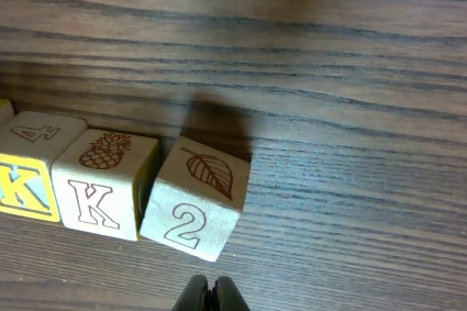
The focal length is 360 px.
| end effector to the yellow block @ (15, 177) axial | 41 mm |
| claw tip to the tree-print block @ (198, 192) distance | 33 mm |
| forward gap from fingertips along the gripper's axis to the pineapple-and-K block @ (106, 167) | 39 mm |
